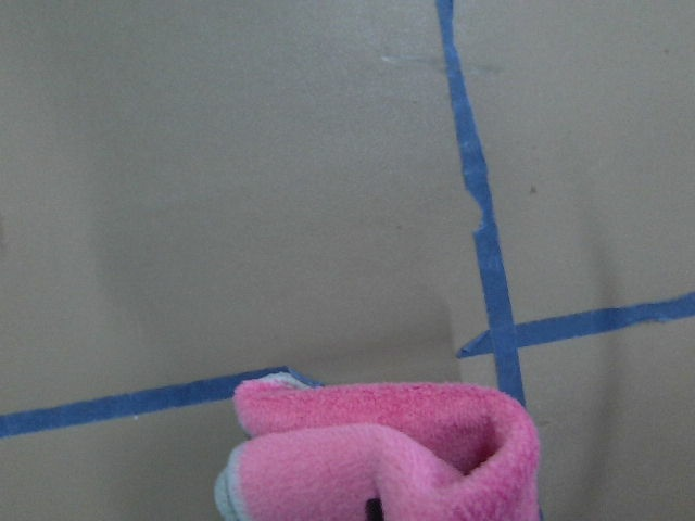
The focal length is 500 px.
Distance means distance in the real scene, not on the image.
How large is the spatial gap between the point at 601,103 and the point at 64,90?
0.204 m

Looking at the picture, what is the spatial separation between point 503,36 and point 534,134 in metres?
0.038

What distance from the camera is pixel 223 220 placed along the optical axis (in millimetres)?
195

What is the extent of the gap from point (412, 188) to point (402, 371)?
7.2 cm

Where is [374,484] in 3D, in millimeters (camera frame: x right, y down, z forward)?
(7, 61, 135)

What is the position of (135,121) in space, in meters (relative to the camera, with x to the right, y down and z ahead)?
(-0.082, -0.053, 0.193)

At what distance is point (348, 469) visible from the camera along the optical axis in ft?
0.450

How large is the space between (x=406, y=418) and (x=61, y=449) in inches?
5.92

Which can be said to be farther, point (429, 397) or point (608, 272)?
point (608, 272)

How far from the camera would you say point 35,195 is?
7.72 inches

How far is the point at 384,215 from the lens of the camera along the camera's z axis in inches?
7.60

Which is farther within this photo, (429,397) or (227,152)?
(227,152)

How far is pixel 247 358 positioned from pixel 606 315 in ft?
0.465

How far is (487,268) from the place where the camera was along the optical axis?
7.66 inches

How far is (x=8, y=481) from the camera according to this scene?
205 millimetres

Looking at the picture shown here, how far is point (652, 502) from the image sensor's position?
199mm

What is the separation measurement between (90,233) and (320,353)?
10.2cm

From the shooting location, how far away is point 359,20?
18.7cm

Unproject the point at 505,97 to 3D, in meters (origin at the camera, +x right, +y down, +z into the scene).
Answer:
(0.059, -0.061, 0.188)

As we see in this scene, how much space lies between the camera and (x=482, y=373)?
0.201 meters

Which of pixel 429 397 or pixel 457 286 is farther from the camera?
pixel 457 286
